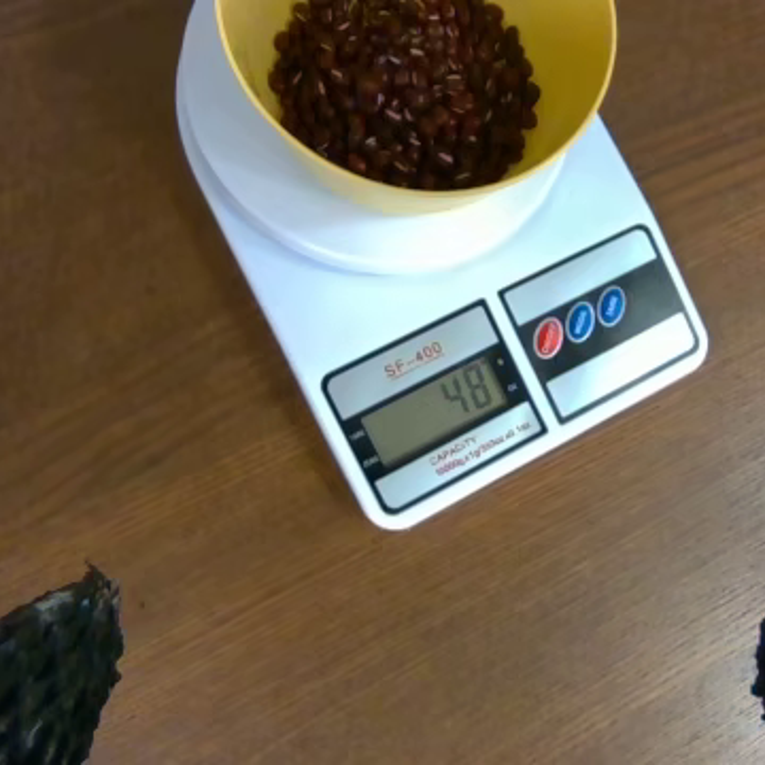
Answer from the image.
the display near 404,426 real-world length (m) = 0.051
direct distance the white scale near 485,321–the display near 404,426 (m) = 0.049
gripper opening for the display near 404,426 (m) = 0.019
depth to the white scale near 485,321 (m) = 0.257
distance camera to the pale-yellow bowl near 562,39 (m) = 0.234
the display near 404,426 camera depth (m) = 0.250
